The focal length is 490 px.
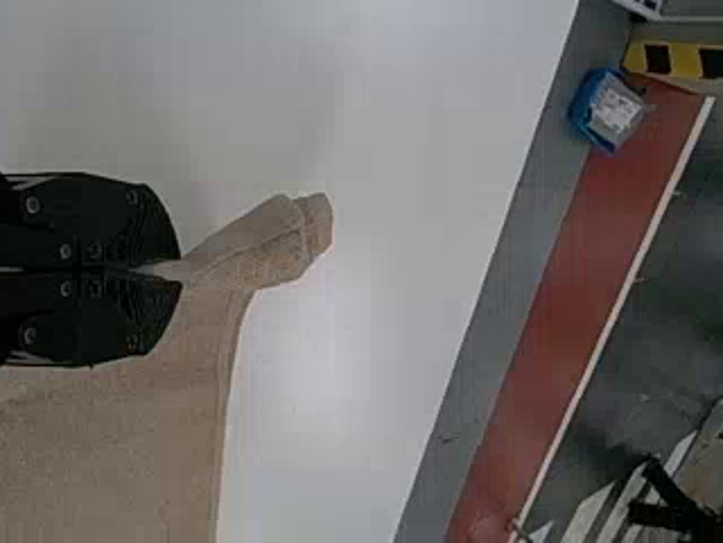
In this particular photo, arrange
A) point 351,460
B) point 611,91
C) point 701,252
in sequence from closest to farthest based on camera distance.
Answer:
point 351,460
point 611,91
point 701,252

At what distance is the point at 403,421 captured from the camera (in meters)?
0.563

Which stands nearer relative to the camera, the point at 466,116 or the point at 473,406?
the point at 466,116

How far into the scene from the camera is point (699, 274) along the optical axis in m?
3.498

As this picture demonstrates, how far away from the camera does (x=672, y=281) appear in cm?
324.2

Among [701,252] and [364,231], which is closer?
[364,231]

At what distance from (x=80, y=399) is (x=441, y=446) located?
7.349ft

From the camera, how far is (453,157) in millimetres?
430

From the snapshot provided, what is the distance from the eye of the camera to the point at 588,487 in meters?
4.123

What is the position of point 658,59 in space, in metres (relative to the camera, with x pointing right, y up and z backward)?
(1.085, 0.773, -1.808)

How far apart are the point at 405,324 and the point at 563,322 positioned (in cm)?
230.2

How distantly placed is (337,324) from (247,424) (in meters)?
0.119

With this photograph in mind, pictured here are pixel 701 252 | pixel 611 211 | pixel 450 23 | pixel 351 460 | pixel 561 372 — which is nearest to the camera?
pixel 450 23

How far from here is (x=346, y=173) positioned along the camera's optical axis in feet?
1.227

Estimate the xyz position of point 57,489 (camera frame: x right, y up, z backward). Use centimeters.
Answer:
(-22.0, -15.8, -34.4)

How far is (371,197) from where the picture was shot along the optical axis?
39.9 cm

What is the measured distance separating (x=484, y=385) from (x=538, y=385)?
20.98 inches

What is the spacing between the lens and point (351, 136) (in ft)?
1.189

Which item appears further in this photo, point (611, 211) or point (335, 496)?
point (611, 211)

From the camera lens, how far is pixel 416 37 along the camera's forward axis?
0.356 metres

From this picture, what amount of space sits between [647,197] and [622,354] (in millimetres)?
1199

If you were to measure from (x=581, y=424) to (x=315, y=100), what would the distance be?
11.831 ft

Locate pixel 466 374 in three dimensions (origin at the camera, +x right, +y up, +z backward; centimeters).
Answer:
(46.7, -45.8, -220.1)
